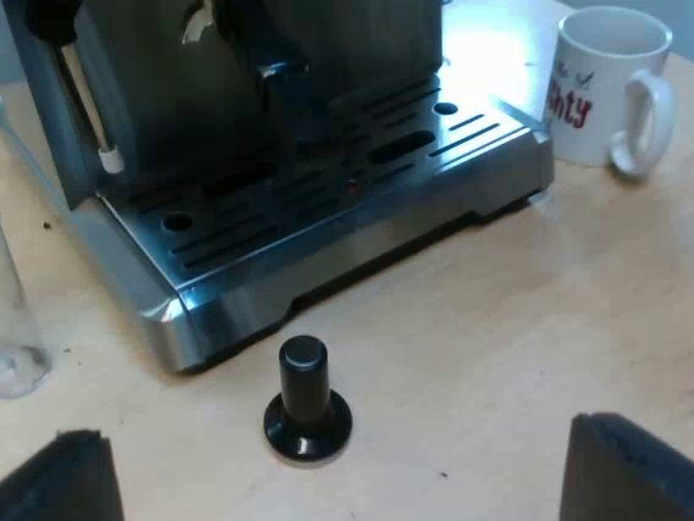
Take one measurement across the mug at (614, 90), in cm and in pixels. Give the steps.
Real size ≈ 9.3 cm
Endpoints: (550, 79), (672, 100)
Size in pixels = √((672 − 550)² + (100 − 79)²) = 124 px
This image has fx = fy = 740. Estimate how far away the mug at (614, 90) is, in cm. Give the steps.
Distance = focal length × real size ÷ size in pixels = 740 × 9.3 ÷ 124 = 55.5 cm
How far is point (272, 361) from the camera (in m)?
0.45
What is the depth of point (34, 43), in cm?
41.1
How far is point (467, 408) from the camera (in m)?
0.42
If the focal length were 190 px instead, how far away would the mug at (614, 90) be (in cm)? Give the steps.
Distance = focal length × real size ÷ size in pixels = 190 × 9.3 ÷ 124 = 14.3 cm
